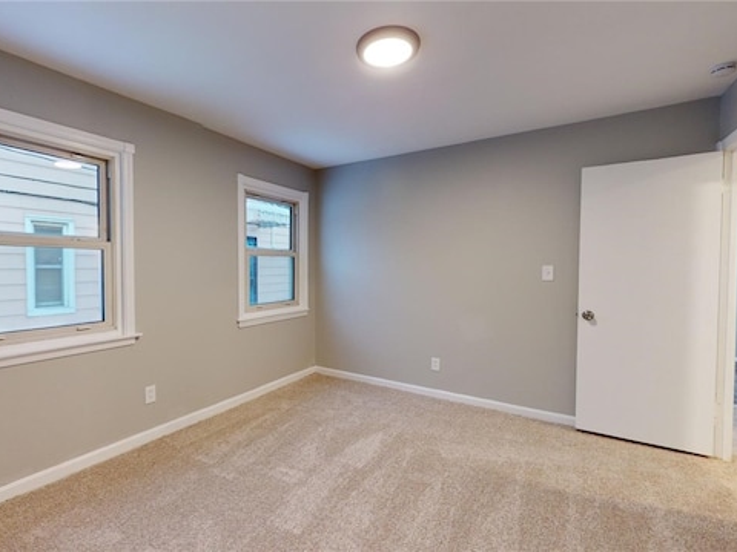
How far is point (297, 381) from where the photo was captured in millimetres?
4052

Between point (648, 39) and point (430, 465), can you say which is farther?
point (430, 465)

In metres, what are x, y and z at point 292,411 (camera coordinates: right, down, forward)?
(-0.66, 1.15, 3.22)

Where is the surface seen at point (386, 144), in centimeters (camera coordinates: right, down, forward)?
(14, -118, 352)

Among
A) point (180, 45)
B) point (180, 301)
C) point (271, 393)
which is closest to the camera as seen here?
point (180, 45)

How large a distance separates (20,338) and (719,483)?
13.1 ft

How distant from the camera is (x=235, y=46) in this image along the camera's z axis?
1.88 metres

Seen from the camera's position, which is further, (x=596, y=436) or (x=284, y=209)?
(x=284, y=209)

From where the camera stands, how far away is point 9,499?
1.85 metres

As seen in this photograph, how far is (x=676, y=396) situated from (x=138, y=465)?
3.50 metres

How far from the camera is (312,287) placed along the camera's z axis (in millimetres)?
4348

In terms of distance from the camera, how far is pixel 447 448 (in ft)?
8.95

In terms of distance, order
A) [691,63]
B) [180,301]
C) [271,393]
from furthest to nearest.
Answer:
[271,393] → [180,301] → [691,63]

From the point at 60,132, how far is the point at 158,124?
26.4 inches

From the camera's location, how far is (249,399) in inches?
135

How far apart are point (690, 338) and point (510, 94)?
197 centimetres

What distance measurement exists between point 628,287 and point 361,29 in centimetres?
246

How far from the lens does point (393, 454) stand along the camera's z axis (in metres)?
2.60

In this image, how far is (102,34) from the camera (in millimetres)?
1713

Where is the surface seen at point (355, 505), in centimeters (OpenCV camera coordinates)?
(-8, 119, 202)

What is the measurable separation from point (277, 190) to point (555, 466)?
3.13 m

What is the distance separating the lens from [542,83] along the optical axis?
96.7 inches

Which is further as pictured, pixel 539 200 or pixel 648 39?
pixel 539 200
